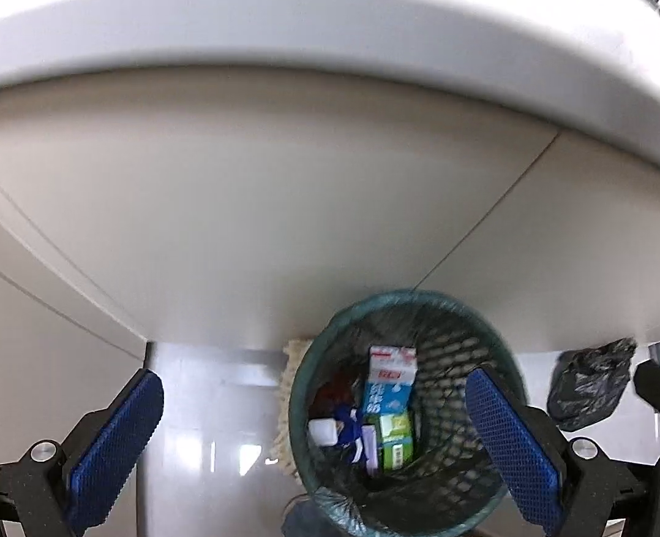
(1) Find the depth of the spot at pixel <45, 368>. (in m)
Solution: 0.352 metres
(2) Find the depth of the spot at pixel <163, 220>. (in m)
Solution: 0.271 metres
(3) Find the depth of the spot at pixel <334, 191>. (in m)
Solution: 0.241 metres
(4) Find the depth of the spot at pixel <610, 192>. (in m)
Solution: 0.221 metres
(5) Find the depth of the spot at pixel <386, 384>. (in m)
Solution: 0.508 metres
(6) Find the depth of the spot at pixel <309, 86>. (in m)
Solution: 0.155 metres
